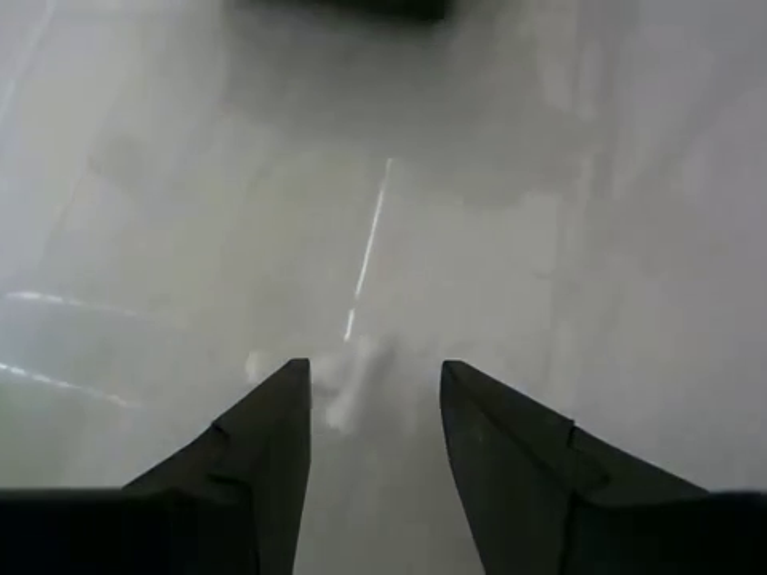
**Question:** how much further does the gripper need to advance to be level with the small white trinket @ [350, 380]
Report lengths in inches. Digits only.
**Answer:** 0.6

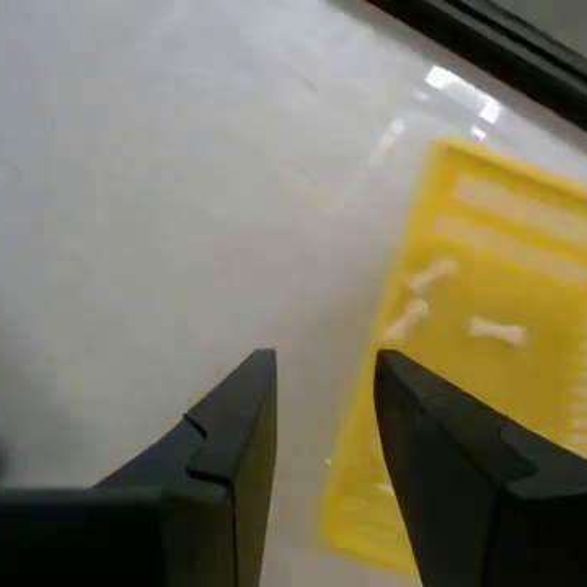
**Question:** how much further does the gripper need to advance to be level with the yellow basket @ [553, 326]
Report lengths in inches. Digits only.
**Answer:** 4.9

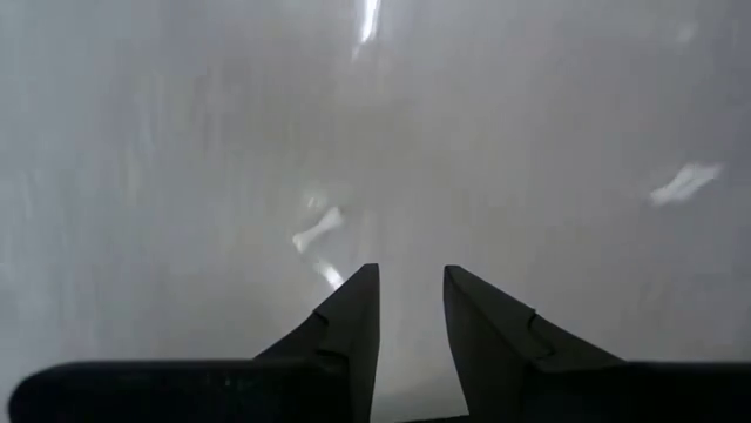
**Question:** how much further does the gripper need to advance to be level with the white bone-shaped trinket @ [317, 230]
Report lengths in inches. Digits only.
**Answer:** 2.3

